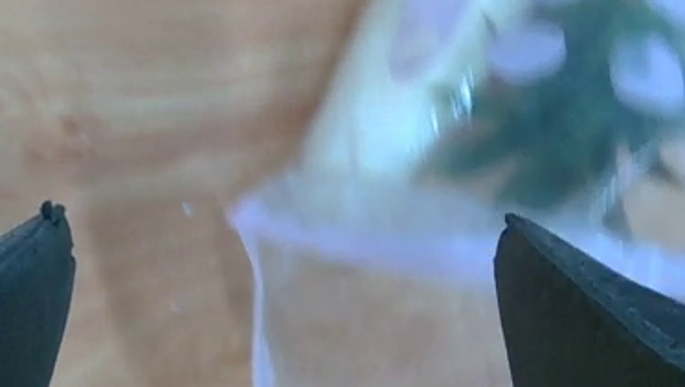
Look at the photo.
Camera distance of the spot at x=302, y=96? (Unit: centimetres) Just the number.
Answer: 35
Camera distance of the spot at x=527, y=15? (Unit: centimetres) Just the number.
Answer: 29
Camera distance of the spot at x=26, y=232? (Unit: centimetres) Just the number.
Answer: 13
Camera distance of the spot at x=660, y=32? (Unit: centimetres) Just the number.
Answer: 30
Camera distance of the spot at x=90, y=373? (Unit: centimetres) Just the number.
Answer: 31
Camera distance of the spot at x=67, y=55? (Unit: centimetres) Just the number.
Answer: 31
